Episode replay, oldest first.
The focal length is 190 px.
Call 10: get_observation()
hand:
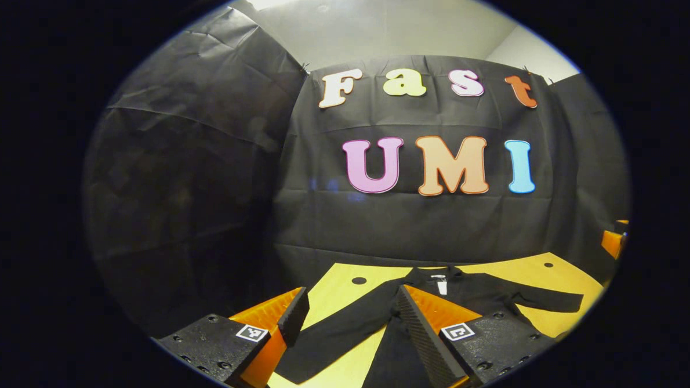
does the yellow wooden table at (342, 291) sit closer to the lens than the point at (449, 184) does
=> yes
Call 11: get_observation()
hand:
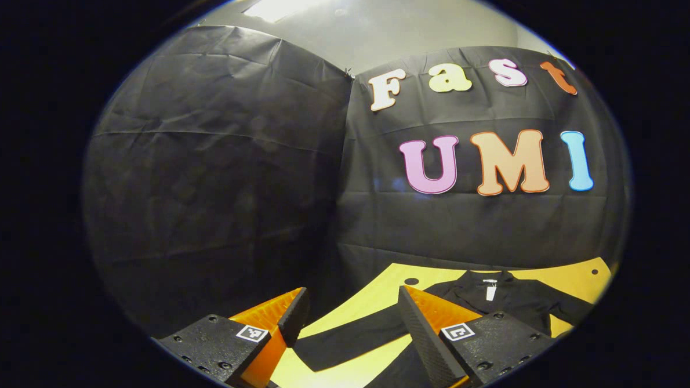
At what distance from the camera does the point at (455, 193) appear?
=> The point at (455, 193) has a depth from the camera of 72.0 centimetres.
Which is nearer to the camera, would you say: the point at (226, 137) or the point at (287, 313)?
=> From the camera's viewpoint, the closer of the point at (226, 137) and the point at (287, 313) is the point at (287, 313).
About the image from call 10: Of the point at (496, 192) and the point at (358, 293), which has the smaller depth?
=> Out of the point at (496, 192) and the point at (358, 293), closest to the camera is the point at (358, 293).
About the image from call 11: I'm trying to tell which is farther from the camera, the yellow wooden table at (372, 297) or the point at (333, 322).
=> Checking the yellow wooden table at (372, 297) against the point at (333, 322), the farther from the camera turns out to be the yellow wooden table at (372, 297).
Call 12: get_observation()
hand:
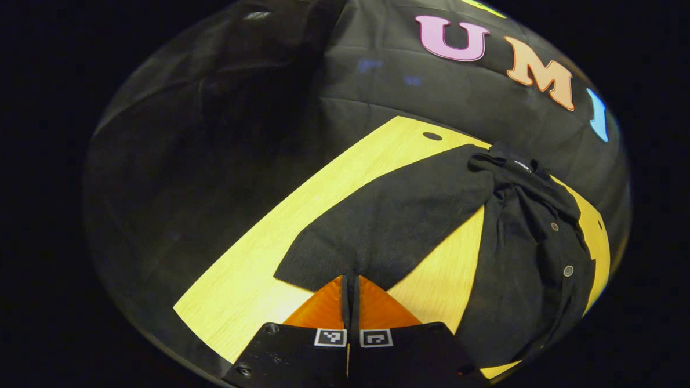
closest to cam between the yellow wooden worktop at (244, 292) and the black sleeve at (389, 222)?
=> Of the yellow wooden worktop at (244, 292) and the black sleeve at (389, 222), the shallower in depth is the yellow wooden worktop.
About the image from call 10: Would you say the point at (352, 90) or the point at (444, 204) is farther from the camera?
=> Ranking the point at (352, 90) and the point at (444, 204) by depth, the farther comes out as the point at (352, 90).
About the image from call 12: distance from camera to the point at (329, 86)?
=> The point at (329, 86) has a depth from the camera of 70.2 centimetres.
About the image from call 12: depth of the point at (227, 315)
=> The point at (227, 315) sits 9.4 centimetres from the camera.
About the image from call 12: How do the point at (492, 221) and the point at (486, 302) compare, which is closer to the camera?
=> Weighing the point at (492, 221) against the point at (486, 302) for camera distance, the nearer is the point at (486, 302).
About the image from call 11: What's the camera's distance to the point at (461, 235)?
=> The point at (461, 235) lies at roughly 68.9 centimetres from the camera.
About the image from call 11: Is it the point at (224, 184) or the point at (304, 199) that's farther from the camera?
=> Checking the point at (224, 184) against the point at (304, 199), the farther from the camera turns out to be the point at (304, 199).
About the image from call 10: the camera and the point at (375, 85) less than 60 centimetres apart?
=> no
